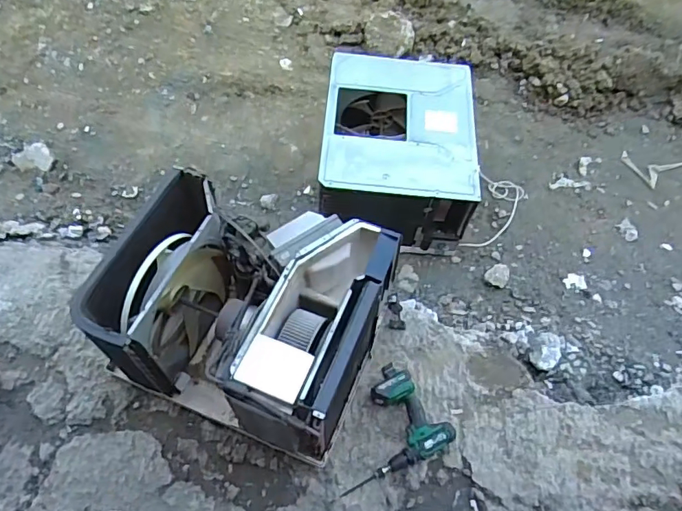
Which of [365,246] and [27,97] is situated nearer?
[365,246]

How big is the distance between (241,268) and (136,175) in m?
1.023

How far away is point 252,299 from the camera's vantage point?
1.256 metres

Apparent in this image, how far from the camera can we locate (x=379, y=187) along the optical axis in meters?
1.624

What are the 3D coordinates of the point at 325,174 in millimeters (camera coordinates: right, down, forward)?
(-50, -262, 1634)

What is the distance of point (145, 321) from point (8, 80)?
5.877 feet

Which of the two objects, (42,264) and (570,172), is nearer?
(42,264)

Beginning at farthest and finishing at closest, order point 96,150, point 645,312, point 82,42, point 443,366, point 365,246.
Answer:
point 82,42 → point 96,150 → point 645,312 → point 443,366 → point 365,246

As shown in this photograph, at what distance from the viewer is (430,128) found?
5.777 ft

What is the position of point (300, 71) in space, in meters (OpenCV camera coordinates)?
(-0.188, -0.861, 2.348)

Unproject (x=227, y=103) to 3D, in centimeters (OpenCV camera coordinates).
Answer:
(-50.3, -67.7, 223.8)

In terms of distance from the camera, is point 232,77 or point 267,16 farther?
point 267,16

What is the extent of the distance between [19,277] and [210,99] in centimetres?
110.9

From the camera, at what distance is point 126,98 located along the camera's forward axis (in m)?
2.244

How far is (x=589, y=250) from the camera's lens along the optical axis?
195.9 cm

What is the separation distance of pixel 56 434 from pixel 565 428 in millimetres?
1358

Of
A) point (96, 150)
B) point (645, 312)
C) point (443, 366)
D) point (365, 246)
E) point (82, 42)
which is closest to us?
point (365, 246)

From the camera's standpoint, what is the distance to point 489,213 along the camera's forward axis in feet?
6.704

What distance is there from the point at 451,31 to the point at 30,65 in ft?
6.498

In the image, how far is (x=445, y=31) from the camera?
8.009 ft

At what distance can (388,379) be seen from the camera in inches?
54.57

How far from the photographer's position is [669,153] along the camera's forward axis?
222.9 cm

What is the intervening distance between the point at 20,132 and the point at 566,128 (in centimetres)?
239.1
